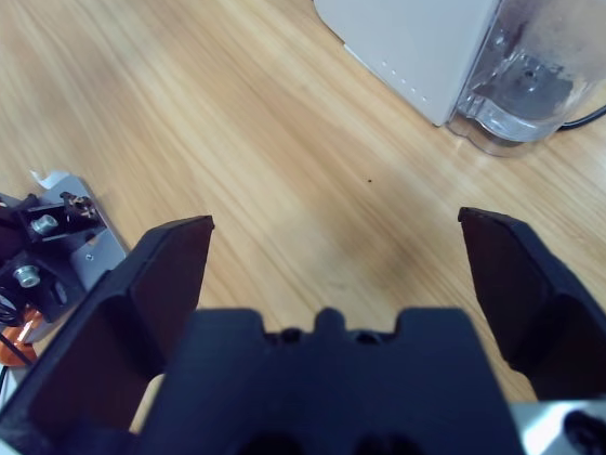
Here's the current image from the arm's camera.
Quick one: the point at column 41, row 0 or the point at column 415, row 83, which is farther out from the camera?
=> The point at column 41, row 0 is further away.
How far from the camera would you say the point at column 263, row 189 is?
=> Depth: 28.2 cm.
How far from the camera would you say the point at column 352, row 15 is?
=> Approximately 26.7 cm.
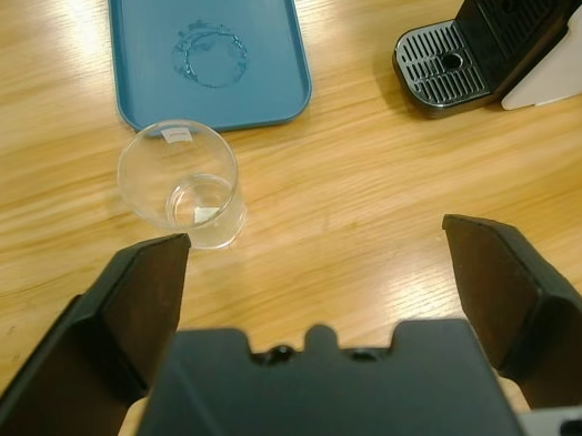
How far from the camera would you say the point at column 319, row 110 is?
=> Depth: 32.5 cm.
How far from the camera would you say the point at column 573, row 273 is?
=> Approximately 28.9 cm.
